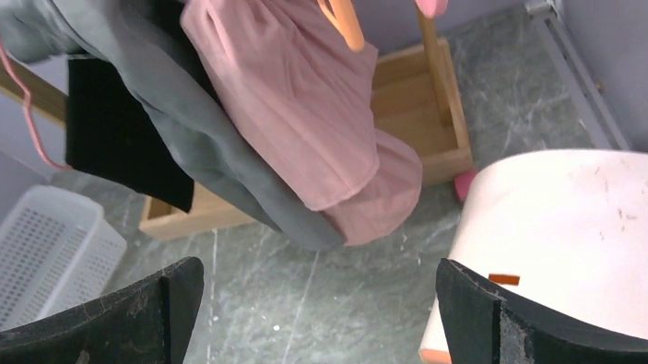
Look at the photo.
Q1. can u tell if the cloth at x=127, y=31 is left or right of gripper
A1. Hmm, left.

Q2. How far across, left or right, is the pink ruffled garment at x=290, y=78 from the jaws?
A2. About 2.6 centimeters to the left, I think.

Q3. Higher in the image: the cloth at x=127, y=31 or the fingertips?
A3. In the image, the cloth at x=127, y=31 appears higher than the fingertips.

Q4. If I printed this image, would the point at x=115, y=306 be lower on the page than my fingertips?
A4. Yes.

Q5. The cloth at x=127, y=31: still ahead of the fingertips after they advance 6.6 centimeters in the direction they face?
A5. Yes

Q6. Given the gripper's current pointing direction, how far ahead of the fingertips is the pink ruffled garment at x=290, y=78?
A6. 17.8 centimeters ahead.

